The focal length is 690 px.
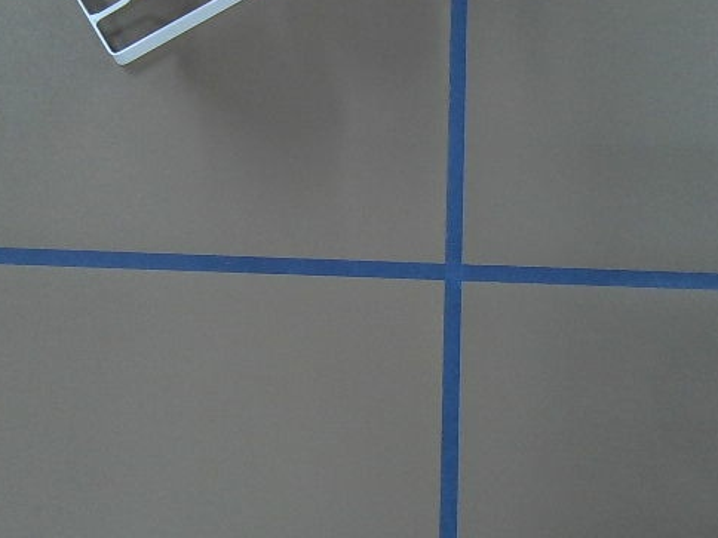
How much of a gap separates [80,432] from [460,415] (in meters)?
0.221

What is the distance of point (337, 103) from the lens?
0.420 meters

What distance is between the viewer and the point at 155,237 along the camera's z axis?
0.408 m

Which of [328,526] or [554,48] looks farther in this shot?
[554,48]

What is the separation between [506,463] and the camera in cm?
39.7

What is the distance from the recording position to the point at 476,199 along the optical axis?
0.414 metres

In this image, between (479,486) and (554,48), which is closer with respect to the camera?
(479,486)

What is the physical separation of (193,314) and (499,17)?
0.258m

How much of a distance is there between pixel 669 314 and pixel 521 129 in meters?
0.140

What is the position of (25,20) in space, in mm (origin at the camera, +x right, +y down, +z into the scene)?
(-205, -153, 423)

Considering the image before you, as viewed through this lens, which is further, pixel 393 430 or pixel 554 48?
pixel 554 48

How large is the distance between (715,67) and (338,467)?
1.080 ft

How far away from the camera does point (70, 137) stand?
414mm

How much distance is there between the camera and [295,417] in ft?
1.304

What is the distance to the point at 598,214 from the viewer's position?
41.5cm

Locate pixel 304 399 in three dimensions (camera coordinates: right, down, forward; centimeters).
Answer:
(-3.2, 7.6, 39.9)

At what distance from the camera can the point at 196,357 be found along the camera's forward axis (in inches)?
15.76

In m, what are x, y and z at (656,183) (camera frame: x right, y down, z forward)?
(0.176, -0.051, 0.417)

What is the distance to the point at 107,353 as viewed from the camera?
0.400 metres

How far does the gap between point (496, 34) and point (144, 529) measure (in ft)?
1.179

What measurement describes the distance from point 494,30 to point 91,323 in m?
0.299
